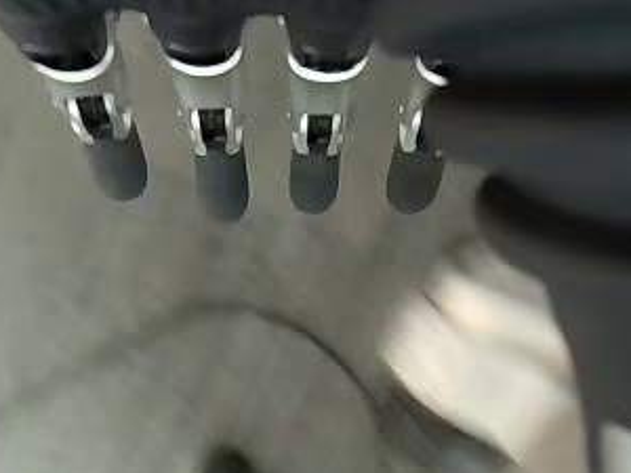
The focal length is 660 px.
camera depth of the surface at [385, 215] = 27 inches
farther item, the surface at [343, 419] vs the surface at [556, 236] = the surface at [343, 419]
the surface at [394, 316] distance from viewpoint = 26 inches
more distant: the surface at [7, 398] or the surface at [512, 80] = the surface at [7, 398]
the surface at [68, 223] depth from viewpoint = 28 inches
